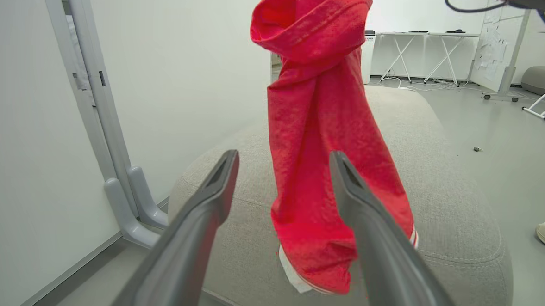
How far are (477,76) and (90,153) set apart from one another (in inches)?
143.05

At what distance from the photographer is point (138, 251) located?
0.654m

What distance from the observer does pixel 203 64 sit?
32.02 inches

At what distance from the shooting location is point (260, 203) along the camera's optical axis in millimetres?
340

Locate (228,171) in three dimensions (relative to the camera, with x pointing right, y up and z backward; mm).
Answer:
(-17, -7, -87)

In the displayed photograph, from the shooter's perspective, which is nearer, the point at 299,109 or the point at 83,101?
the point at 299,109

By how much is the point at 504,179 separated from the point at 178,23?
1.515 metres

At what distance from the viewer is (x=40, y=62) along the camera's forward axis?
412mm

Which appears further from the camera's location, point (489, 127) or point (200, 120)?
point (489, 127)

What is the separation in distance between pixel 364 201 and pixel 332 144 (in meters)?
0.144

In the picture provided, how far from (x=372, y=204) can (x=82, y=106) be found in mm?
631

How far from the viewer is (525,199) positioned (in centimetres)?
86.2

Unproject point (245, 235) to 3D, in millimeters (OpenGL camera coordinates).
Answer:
(-40, -122, -337)

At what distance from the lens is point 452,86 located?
279.4cm

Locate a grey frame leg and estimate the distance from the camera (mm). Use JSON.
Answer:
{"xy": [119, 204], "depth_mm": 600}

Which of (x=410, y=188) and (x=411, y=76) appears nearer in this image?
(x=410, y=188)

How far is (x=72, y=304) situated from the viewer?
1.686 feet

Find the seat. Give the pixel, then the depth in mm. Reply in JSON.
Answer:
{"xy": [452, 193], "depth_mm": 319}

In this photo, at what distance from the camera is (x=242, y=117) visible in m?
1.124
